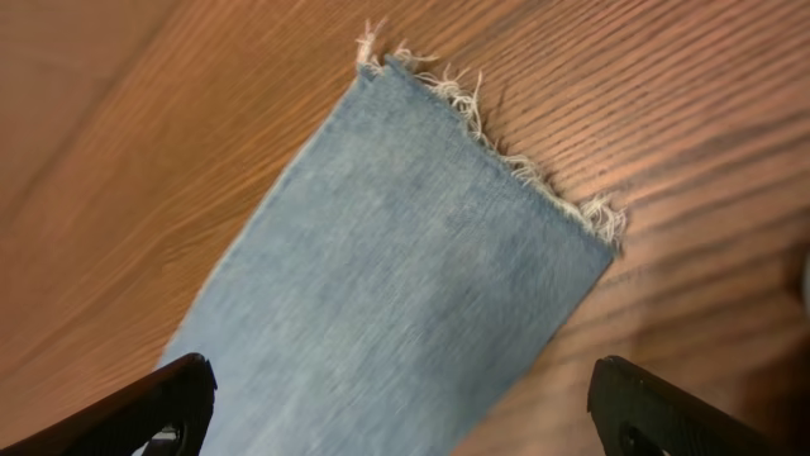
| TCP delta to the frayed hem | Right: 2.9 in / up: 0.4 in / forward: 2.6 in |
